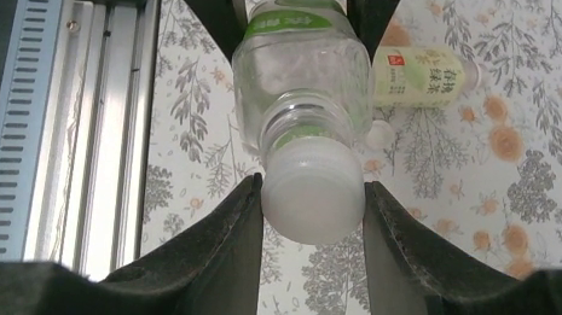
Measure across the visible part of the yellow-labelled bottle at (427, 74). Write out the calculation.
Real size ~ 6.4 cm
Opposite edges: (427, 46), (427, 108)
Apparent size = 108 - 46 = 62 px
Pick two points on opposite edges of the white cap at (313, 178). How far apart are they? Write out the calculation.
Real size ~ 3.4 cm
Opposite edges: (313, 136), (313, 244)
Apparent size = 244 - 136 = 108 px
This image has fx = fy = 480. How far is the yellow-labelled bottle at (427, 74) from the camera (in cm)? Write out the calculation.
Depth = focal length * real size / apparent size = 480 * 6.4 / 62 = 49.5 cm
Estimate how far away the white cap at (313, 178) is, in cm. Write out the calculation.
Depth = focal length * real size / apparent size = 480 * 3.4 / 108 = 15.1 cm
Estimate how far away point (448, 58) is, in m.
0.488
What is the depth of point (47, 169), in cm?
42.0
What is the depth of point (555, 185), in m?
0.528
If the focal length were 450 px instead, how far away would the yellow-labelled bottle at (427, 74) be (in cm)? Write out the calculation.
Depth = focal length * real size / apparent size = 450 * 6.4 / 62 = 46.5 cm
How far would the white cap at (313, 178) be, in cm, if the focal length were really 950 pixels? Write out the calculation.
Depth = focal length * real size / apparent size = 950 * 3.4 / 108 = 29.9 cm
